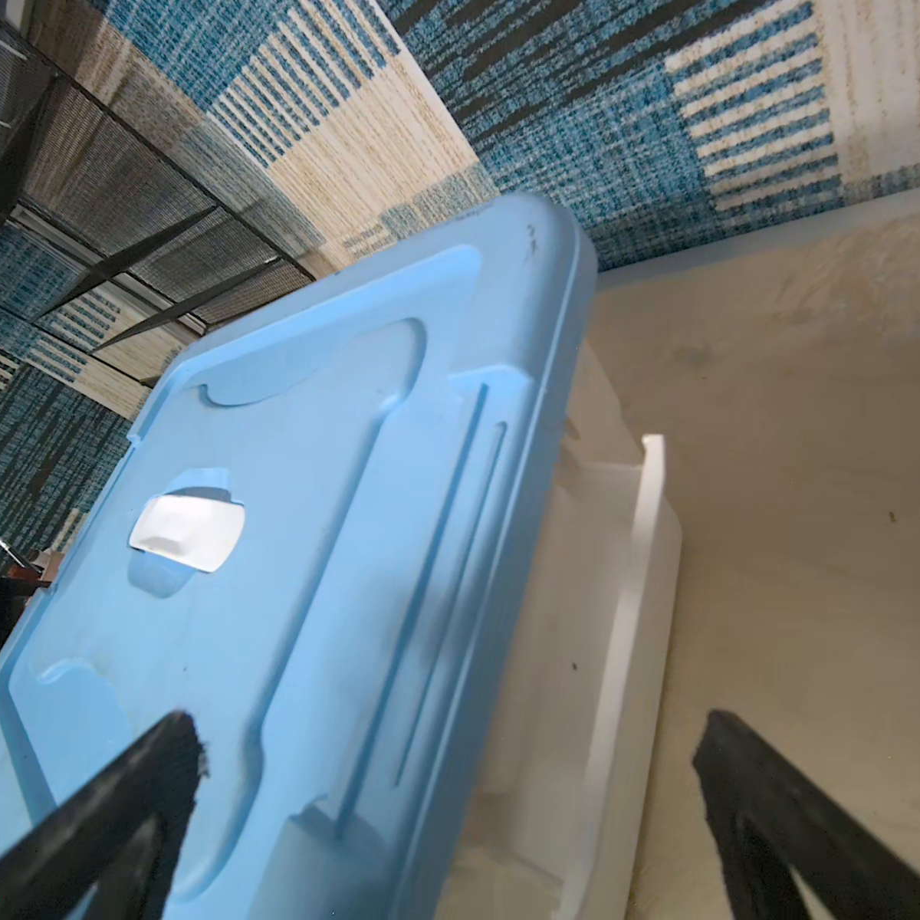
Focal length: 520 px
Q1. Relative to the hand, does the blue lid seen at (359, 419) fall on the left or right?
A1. Left

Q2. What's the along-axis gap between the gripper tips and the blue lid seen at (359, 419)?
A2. 0.092 m

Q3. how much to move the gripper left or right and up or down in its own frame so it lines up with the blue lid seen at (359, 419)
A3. 0.027 m to the left and 0.022 m up

